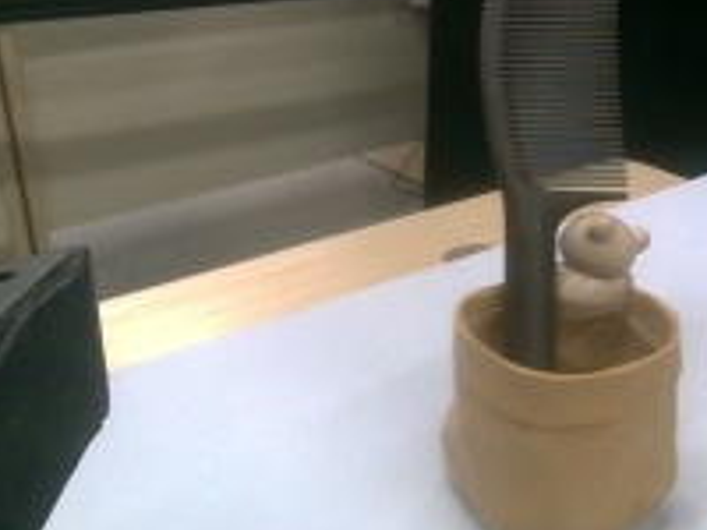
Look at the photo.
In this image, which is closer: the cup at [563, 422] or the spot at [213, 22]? That would be the cup at [563, 422].
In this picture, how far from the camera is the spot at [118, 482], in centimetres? I'd estimate 30.0 centimetres.
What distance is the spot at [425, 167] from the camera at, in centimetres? That's 145.6 centimetres.
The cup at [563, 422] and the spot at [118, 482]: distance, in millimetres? That's roughly 170 millimetres.
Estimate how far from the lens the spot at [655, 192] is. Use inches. The camera is 21.8 inches from the spot at [655, 192].
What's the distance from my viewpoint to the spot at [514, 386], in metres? It's roughly 0.235 metres from the lens.
